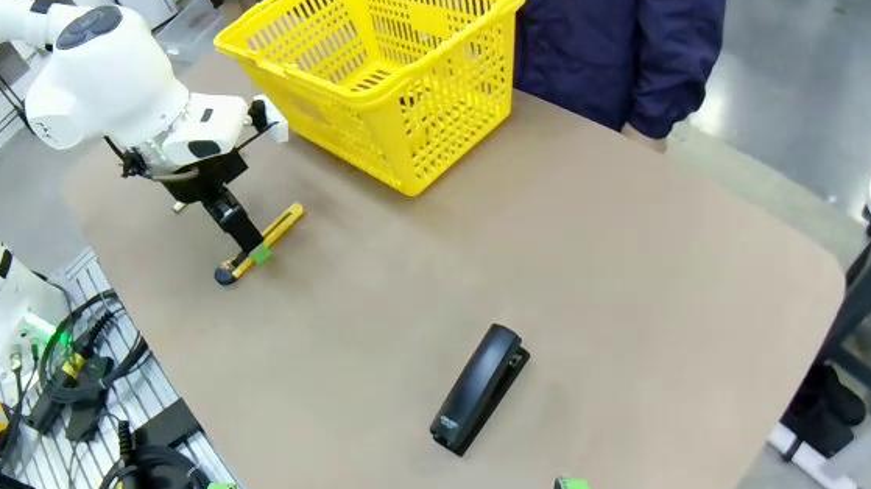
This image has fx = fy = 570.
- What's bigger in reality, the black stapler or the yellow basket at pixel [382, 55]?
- the yellow basket
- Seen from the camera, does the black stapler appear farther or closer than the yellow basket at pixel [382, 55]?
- closer
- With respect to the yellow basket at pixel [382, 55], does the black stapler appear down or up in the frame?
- down
